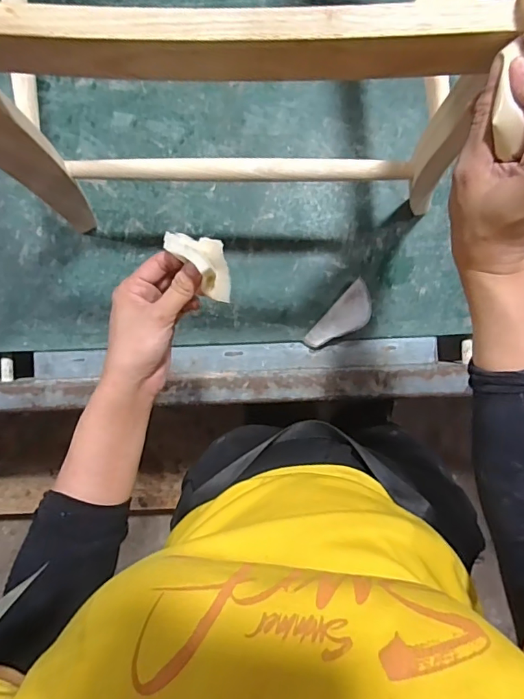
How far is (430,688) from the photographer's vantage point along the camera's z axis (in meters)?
0.199

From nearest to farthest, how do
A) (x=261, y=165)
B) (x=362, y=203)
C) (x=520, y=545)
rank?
(x=520, y=545), (x=261, y=165), (x=362, y=203)

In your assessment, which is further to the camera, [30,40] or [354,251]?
[354,251]

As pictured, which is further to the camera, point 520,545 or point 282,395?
point 282,395

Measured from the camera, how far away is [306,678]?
206mm

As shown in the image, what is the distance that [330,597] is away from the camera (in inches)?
9.15

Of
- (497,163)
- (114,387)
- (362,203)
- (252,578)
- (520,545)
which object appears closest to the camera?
(252,578)

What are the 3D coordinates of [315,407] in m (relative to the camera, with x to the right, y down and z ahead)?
(0.153, 0.165, 1.355)

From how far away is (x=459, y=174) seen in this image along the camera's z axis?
0.305 meters

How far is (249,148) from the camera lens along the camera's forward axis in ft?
2.296

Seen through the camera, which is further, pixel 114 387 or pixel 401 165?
pixel 401 165

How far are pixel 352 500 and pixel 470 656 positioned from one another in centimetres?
17.7

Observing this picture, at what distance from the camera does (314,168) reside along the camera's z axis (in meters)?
0.533

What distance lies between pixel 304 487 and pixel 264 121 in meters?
0.540

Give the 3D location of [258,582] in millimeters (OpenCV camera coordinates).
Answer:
(-2, 120, 246)

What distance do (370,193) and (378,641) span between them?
1.990 ft

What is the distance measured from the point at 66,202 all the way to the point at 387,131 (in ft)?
1.502

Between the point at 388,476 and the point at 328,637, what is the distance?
0.819 feet

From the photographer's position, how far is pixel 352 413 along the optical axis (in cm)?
136.7

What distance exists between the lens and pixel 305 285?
0.696 m

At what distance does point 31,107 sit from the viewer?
0.489 meters

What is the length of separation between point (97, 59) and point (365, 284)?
46.4 centimetres

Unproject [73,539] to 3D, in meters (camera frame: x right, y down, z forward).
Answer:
(-0.155, 0.156, 0.390)
